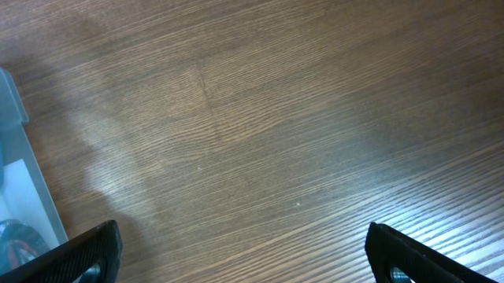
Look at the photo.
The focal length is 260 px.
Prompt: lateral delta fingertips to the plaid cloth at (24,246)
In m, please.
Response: 0.201 m left, roughly.

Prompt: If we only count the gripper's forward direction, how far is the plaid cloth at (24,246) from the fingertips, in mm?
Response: 93 mm forward.

